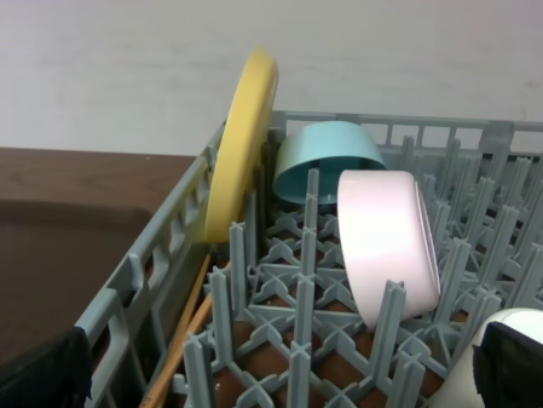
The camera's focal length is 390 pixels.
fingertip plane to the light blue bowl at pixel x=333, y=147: 28 cm
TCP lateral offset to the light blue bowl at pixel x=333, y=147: Right by 5 cm
